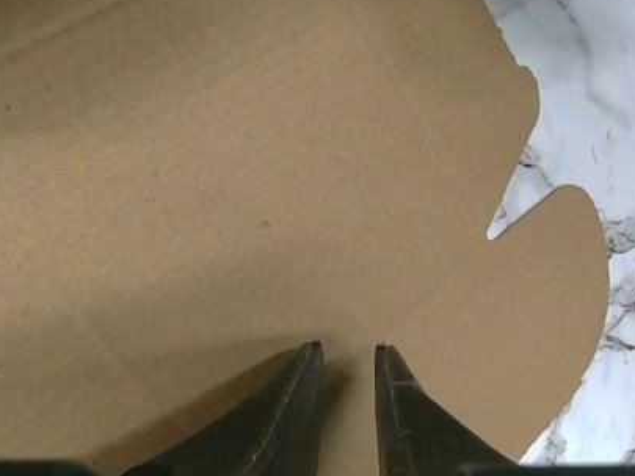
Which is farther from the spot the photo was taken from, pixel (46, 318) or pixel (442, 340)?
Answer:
Pixel (442, 340)
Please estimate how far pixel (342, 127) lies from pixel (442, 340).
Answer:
2.6 inches
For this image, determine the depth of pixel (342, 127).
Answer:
6.4 inches
